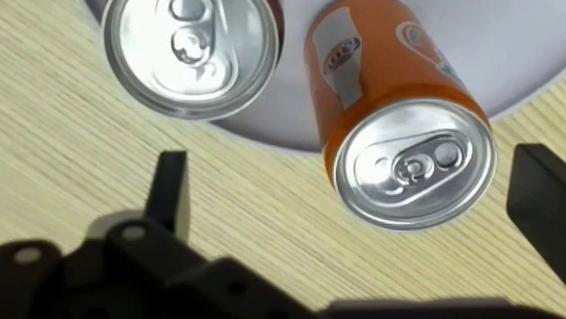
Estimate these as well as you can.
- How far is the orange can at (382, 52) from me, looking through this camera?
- 21.8 centimeters or so.
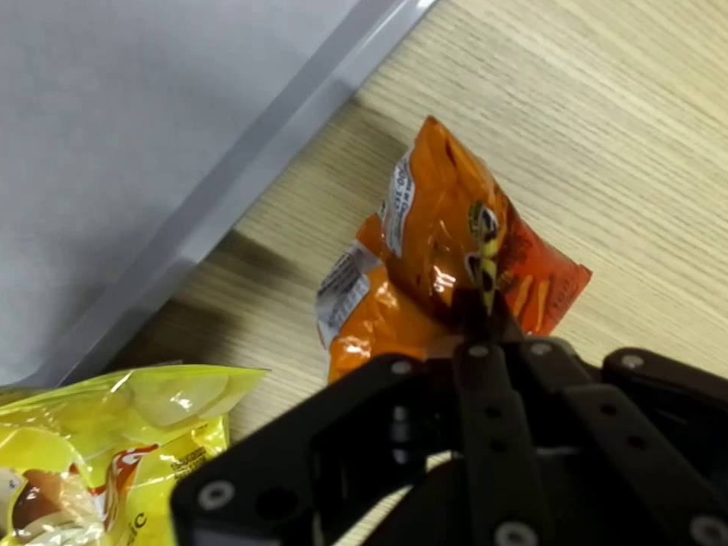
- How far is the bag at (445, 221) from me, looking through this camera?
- 14.9 centimeters or so.
